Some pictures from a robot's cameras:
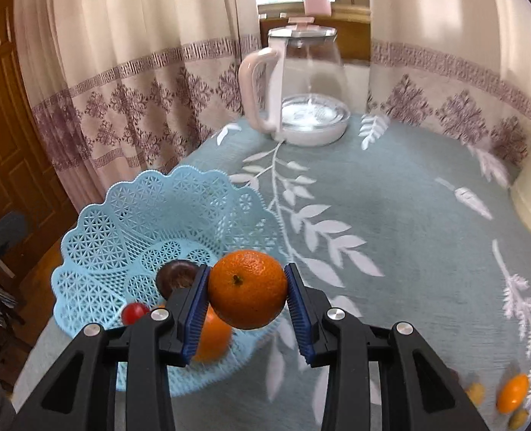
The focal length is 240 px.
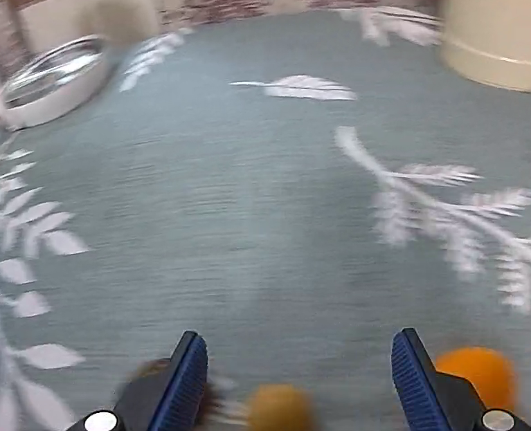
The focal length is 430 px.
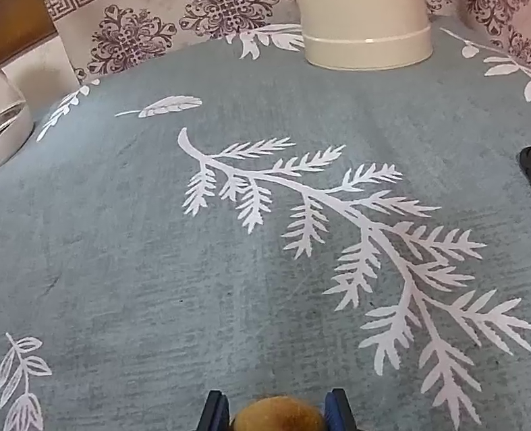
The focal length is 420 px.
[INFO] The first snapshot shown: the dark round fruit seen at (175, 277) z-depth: 7.2 inches
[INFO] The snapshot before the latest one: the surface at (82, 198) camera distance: 11.6 inches
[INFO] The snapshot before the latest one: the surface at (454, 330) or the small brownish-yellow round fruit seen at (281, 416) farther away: the surface at (454, 330)
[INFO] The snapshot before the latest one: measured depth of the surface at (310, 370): 6.9 inches
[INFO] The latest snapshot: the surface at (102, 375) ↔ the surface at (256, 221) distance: 4.1 inches
